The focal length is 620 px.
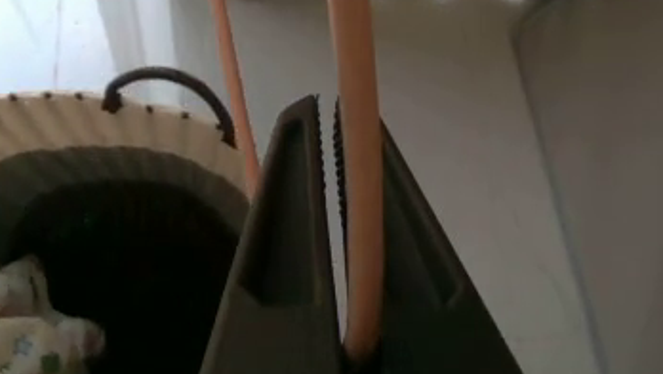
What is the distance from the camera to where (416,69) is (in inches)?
49.07

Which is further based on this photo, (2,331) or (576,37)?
(576,37)

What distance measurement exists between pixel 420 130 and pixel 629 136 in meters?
0.367

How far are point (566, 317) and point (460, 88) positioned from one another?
0.494m

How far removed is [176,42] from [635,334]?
3.167ft

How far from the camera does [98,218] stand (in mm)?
848

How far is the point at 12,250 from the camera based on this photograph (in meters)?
0.735

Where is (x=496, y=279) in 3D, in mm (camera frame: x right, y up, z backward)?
(317, -176, -1247)

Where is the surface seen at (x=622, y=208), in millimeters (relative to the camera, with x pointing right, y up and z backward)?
(524, -37, -1170)

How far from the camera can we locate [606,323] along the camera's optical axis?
123.2cm

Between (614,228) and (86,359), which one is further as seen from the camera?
(614,228)

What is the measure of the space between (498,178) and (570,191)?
14.8 cm

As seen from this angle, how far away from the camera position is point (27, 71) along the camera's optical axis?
971 millimetres

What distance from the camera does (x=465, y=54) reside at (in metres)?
1.294

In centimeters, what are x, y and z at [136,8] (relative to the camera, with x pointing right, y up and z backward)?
(-34.4, 31.5, -104.3)

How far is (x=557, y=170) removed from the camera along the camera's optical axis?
4.320 feet

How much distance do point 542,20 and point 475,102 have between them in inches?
8.72

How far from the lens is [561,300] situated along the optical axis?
4.187 ft

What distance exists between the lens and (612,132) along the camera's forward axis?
1.169 metres

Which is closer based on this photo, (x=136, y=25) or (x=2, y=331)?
(x=2, y=331)

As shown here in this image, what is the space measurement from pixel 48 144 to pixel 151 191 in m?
0.192
